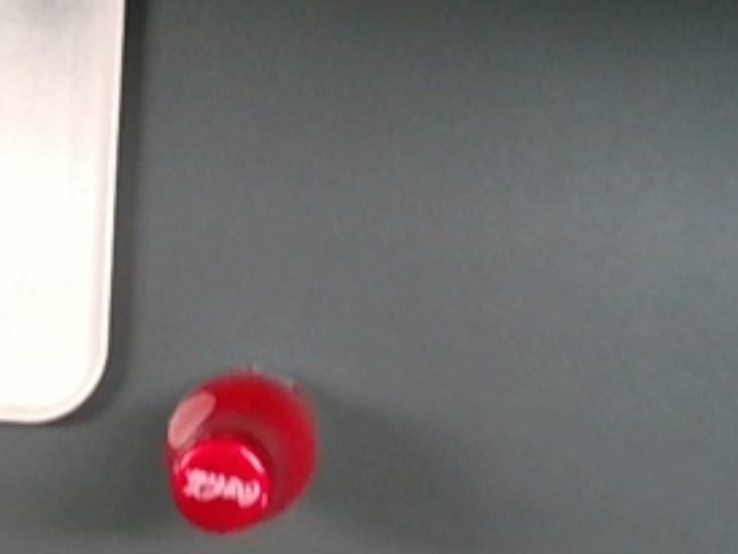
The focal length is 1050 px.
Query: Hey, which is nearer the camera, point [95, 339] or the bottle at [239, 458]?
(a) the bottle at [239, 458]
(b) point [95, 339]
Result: (a)
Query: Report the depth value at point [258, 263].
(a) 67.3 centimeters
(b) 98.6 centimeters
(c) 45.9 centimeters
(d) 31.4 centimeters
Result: (c)
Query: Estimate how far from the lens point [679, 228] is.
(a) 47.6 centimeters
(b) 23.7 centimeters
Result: (a)
